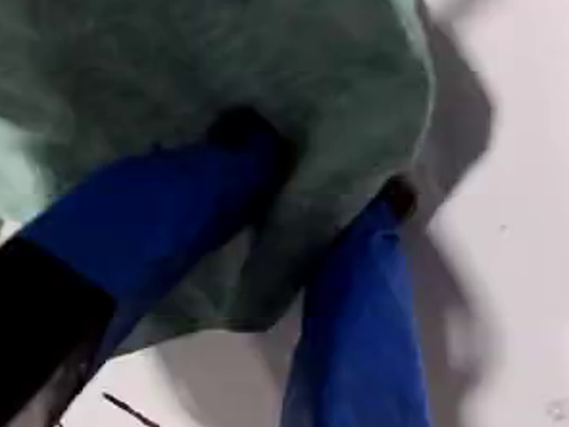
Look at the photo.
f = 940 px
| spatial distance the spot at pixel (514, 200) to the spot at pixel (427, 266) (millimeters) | 25 |
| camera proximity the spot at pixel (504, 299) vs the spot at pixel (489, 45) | spot at pixel (489, 45) |
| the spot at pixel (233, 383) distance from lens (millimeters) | 234 |
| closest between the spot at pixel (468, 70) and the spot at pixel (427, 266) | spot at pixel (468, 70) |
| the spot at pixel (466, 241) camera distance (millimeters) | 184 |
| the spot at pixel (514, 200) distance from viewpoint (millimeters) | 175 |
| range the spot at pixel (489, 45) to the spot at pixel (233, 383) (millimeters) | 115 |
